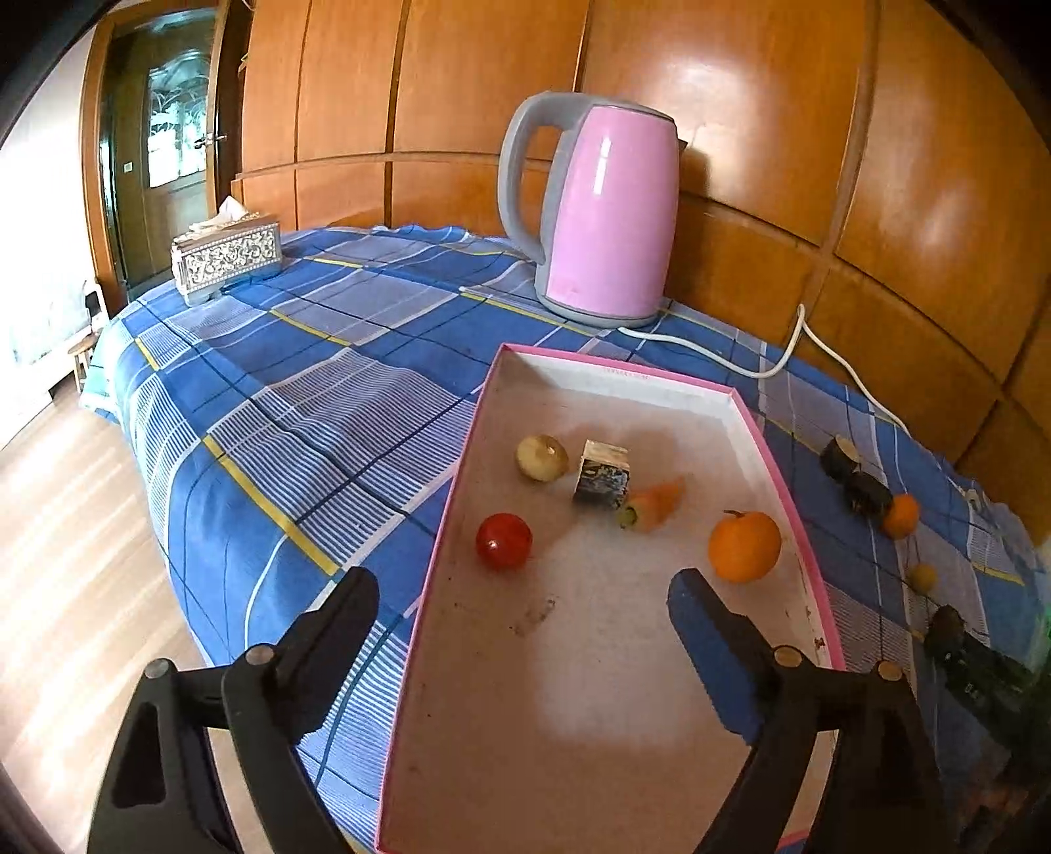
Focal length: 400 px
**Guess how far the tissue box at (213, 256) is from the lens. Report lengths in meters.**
Depth: 0.384m.

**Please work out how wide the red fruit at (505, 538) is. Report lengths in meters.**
The red fruit at (505, 538): about 0.025m.

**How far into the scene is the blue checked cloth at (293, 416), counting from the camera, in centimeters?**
It's 24.7cm away.

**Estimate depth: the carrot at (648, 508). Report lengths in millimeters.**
I'd say 196mm.

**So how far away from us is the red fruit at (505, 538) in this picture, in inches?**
About 6.8in.

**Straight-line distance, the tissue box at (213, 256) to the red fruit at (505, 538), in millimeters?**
Close to 564mm.

